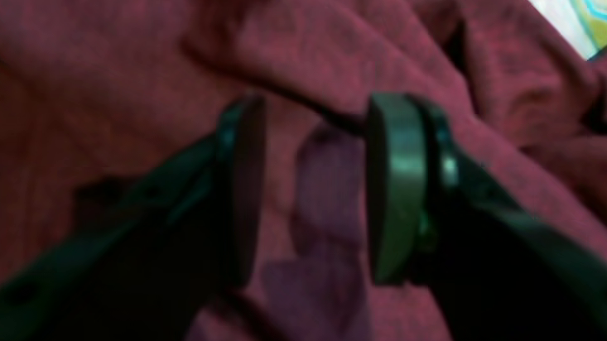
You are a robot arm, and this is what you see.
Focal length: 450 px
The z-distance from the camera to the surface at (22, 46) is 151 millimetres.
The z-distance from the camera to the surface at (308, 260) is 155 millimetres.
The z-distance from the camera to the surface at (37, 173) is 152 millimetres.
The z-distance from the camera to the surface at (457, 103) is 162 millimetres.
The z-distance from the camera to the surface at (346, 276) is 156 millimetres.
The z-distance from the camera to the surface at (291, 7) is 155 millimetres.
